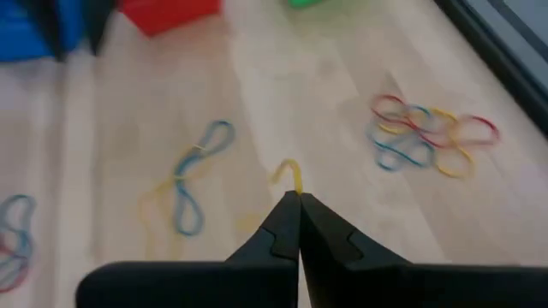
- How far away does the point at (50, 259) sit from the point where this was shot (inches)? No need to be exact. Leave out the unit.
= 11
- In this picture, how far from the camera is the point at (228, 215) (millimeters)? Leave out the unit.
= 292
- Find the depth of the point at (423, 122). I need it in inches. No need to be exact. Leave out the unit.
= 12
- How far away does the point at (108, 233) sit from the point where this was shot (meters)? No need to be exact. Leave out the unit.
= 0.29
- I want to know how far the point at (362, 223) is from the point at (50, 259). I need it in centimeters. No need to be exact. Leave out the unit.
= 33
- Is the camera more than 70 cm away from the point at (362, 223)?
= no
